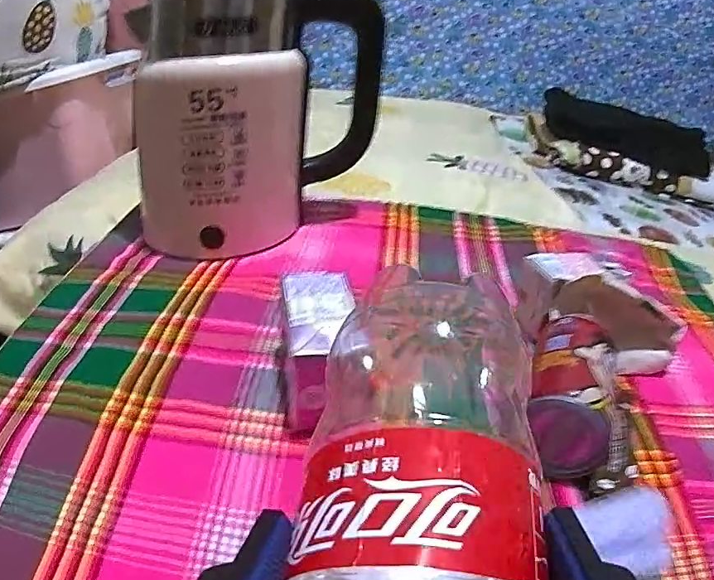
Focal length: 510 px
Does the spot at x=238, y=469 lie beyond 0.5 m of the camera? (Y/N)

N

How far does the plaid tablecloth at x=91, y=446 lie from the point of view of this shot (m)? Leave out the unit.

0.222

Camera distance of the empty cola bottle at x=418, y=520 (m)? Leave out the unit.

0.084

